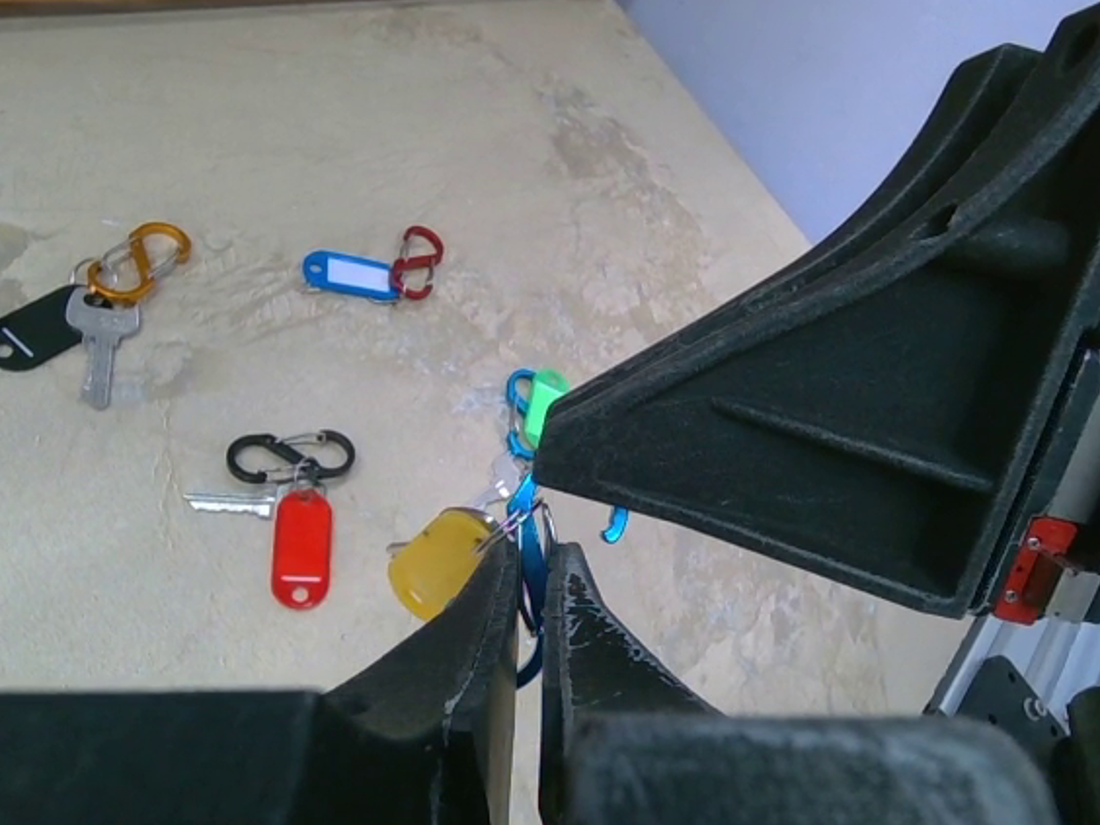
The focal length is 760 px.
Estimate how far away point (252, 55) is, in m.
0.41
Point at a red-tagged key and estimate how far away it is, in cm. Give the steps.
Position in the image: (303, 515)
Endpoints: (299, 609), (305, 490)
Size in pixels = sqrt((305 - 299)^2 + (609 - 490)^2) = 119 px
Real size: about 4.8 cm
Depth = focal length * real size / size in pixels = 760 * 4.8 / 119 = 30.7 cm
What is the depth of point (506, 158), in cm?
47.0
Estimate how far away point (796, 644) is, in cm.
41.1
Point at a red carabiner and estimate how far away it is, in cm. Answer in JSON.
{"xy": [424, 262], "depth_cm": 39.5}
